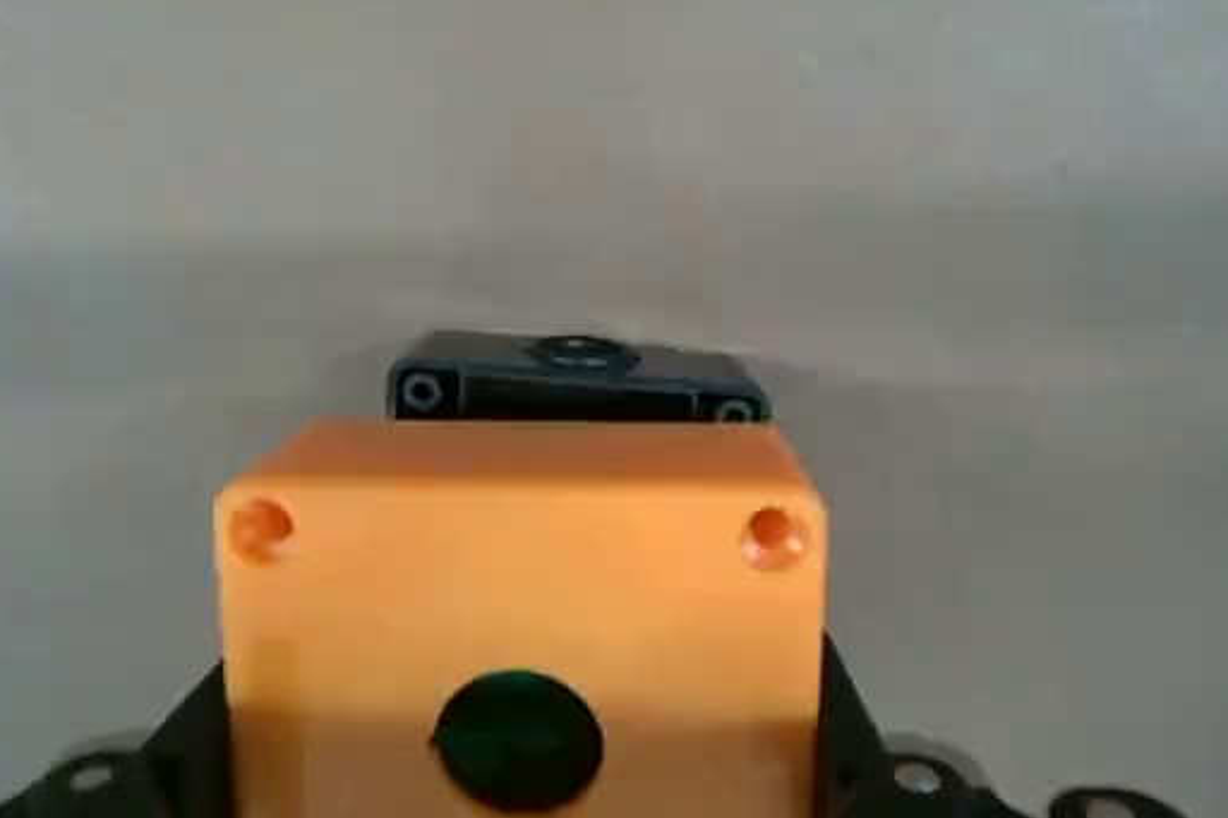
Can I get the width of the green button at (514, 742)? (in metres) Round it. It measures about 0.02 metres.
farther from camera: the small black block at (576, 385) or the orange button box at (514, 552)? That would be the small black block.
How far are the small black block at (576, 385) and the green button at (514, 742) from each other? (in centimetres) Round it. roughly 7 centimetres
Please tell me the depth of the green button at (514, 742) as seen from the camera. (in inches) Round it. 5 inches.
